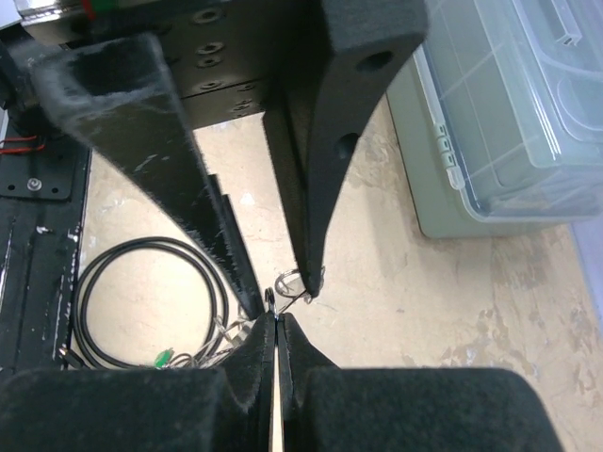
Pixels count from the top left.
Estimate the distance from the camera to the spot at x=364, y=337. Round it. around 48 centimetres
Where along the depth axis is the spot at x=206, y=343, counting from the camera? Round it. around 42 centimetres
How far is it from the spot at x=206, y=343 over to the spot at x=364, y=337? Round it. around 18 centimetres
So how far away from us is the spot at x=534, y=120 in this picture? Round it. around 40 centimetres
How far into the scene is the spot at x=573, y=388, counting from the camera? Round it. around 56 centimetres
which is nearer, the spot at x=369, y=33 or the spot at x=513, y=253 the spot at x=369, y=33
Range to the spot at x=15, y=232? Round it. around 39 centimetres
Distance between the spot at x=369, y=33 and the spot at x=513, y=253 please
Round it. around 62 centimetres
